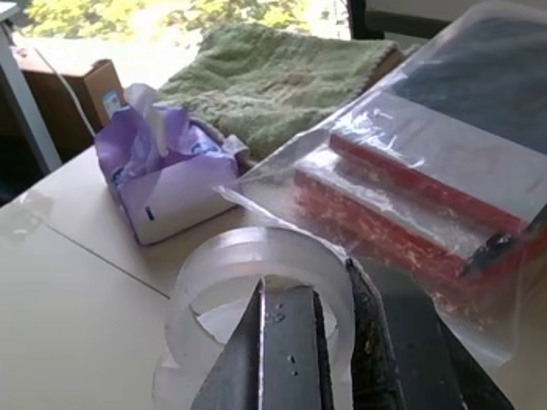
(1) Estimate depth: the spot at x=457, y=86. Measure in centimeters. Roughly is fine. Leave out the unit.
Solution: 45
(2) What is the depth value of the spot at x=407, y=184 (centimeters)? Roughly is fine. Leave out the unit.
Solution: 40
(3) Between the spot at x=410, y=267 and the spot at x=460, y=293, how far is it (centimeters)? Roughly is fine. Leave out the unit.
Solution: 4
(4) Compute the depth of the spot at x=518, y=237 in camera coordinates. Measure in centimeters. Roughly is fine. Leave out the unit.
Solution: 35
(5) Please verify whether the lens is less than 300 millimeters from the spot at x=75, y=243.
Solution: no
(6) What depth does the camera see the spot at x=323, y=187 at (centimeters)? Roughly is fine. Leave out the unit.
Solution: 44
